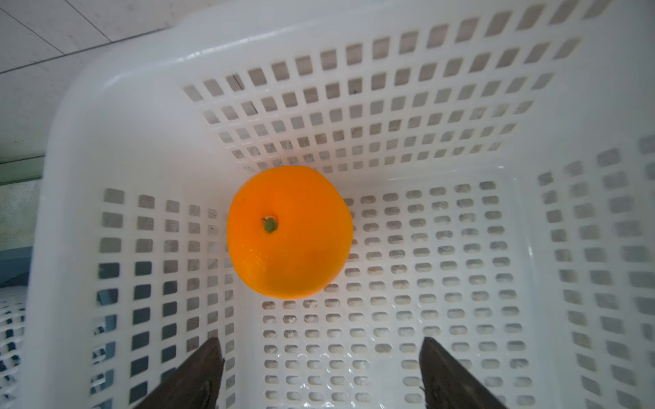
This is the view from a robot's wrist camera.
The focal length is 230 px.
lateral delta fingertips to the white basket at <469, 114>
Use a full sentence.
The sideways correction needed to align the end effector with the white basket at <469, 114> is 3.2 in right.
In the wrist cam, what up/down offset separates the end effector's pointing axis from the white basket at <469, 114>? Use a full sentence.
Measured in the wrist cam image, the white basket at <469, 114>'s vertical distance from the end effector's aim line is 3.1 in up.
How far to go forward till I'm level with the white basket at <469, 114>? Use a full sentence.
Looking down the gripper's axis, the fingertips are behind the white basket at <469, 114> by 2.9 in.
